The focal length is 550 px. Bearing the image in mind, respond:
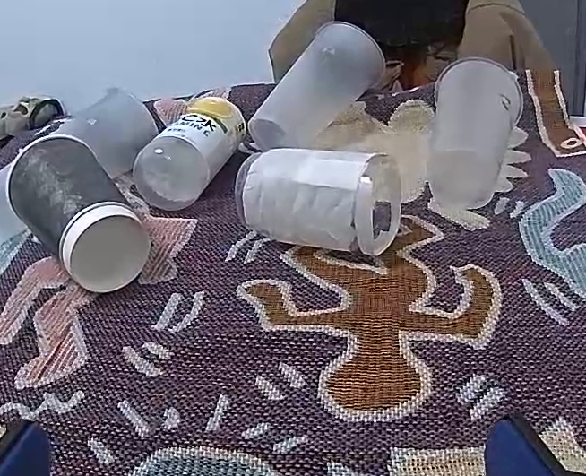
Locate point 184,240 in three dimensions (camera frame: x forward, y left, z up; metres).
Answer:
(0.419, 0.084, -0.002)

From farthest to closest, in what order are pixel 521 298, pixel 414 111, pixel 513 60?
pixel 513 60 → pixel 414 111 → pixel 521 298

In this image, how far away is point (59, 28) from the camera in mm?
1771

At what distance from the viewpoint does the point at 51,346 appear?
32.1 cm

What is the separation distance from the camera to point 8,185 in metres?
0.412

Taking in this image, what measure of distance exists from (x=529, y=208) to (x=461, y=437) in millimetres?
234

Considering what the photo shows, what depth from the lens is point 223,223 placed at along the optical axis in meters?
0.434

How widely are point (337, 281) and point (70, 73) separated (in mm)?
1846

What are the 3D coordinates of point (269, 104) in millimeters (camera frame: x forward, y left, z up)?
(522, 22, 129)

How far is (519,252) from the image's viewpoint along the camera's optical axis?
0.360 m

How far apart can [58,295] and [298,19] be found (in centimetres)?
91.7

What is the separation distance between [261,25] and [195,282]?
61.43 inches

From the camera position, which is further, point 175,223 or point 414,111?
point 414,111

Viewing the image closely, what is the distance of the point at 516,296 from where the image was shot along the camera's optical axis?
322mm

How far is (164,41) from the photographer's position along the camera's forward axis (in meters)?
1.789

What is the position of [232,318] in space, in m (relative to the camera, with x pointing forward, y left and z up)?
(0.334, 0.037, -0.049)

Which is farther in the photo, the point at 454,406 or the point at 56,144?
the point at 56,144

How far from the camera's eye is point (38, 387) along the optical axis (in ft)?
0.958

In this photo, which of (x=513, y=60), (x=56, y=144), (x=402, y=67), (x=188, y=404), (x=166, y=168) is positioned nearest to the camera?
(x=188, y=404)

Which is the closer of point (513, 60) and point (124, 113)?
point (124, 113)

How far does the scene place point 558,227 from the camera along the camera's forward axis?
381 millimetres

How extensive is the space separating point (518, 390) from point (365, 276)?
0.427 feet

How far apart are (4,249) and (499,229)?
413 mm
